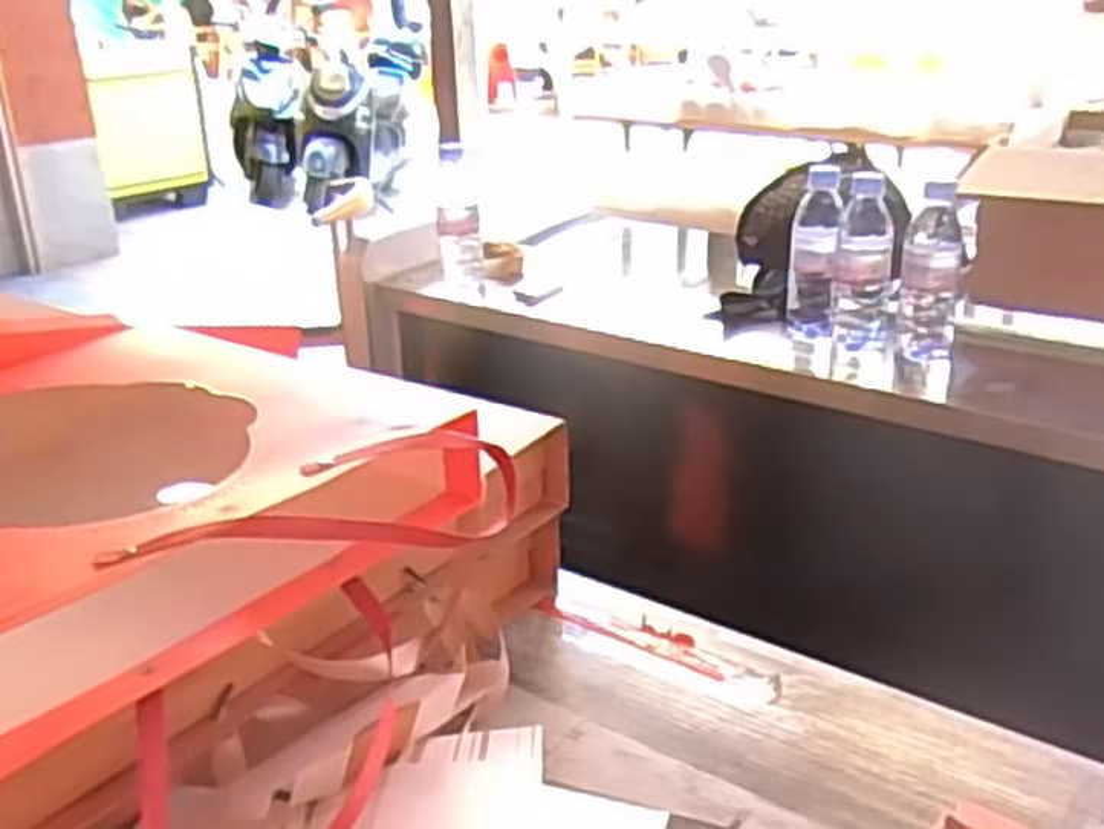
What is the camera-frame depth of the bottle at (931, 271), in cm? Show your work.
Edge pixels: (944, 179), (924, 362)
True size across the line of sight: about 18.7 cm
Size in pixels = sqrt((944 - 924)^2 + (362 - 179)^2) = 184 px
Focal length: about 1090 px
Depth = focal length * true size / size in pixels = 1090 * 18.7 / 184 = 110.8 cm
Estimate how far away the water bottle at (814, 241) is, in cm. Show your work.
Edge pixels: (823, 165), (803, 341)
True size across the line of sight: about 19.5 cm
Size in pixels = sqrt((823 - 803)^2 + (341 - 165)^2) = 177 px
Depth = focal length * true size / size in pixels = 1090 * 19.5 / 177 = 120.1 cm
